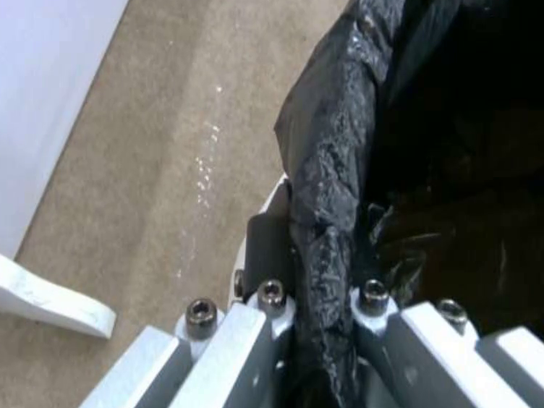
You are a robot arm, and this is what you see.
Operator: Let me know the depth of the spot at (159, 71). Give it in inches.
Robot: That's 24.3 inches.
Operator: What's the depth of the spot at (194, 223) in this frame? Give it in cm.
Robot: The depth is 52.7 centimeters.
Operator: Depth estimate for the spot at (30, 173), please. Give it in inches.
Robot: The spot at (30, 173) sits about 17.1 inches away.
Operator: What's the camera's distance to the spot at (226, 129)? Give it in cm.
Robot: It's roughly 60.3 centimeters from the lens.
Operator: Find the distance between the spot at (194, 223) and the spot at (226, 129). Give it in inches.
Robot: Straight line: 5.7 inches.
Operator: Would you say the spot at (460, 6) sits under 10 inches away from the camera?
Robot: yes
